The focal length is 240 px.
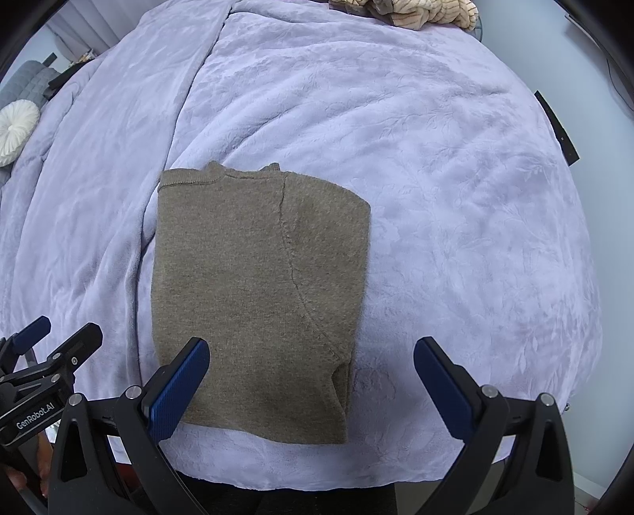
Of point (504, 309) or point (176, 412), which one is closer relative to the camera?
point (176, 412)

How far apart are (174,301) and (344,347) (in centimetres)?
14.7

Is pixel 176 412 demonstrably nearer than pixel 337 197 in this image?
Yes

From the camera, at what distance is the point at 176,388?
0.247 feet

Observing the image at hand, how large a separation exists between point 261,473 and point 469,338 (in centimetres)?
24.0

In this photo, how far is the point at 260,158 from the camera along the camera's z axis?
232mm

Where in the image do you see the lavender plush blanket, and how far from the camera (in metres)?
[456,198], 0.210 metres

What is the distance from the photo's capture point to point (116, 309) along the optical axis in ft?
0.701

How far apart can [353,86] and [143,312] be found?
0.355m

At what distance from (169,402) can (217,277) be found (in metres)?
0.132

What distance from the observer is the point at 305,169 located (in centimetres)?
22.6

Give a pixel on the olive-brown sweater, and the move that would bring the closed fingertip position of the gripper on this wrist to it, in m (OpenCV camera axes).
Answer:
(258, 293), offset (-0.041, -0.018, 0.058)

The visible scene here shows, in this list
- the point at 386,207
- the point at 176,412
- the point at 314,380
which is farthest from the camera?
the point at 386,207

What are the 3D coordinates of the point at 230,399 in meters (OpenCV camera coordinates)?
(-0.065, 0.106, 0.172)

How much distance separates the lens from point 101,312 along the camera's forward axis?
8.35 inches

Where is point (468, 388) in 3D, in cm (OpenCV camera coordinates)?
(5.7, 4.3, 6.7)

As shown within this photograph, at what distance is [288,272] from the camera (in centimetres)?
18.9

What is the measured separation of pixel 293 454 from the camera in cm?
17.8

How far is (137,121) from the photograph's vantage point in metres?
0.261
